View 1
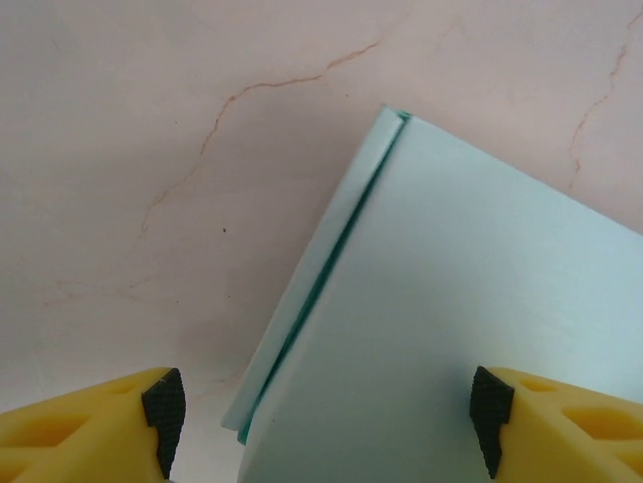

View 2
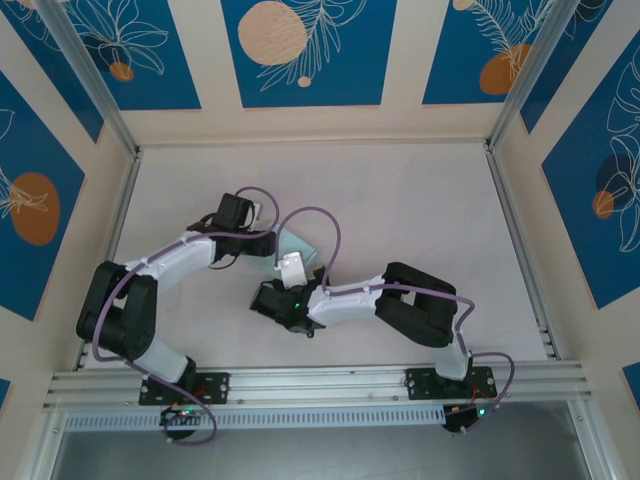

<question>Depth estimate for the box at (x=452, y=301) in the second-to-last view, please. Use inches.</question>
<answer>~4.1 inches</answer>
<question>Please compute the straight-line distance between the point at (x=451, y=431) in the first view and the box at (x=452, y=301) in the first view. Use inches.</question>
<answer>~1.3 inches</answer>
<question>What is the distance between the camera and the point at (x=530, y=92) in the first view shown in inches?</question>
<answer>~7.1 inches</answer>
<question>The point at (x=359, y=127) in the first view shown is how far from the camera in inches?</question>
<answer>~6.6 inches</answer>
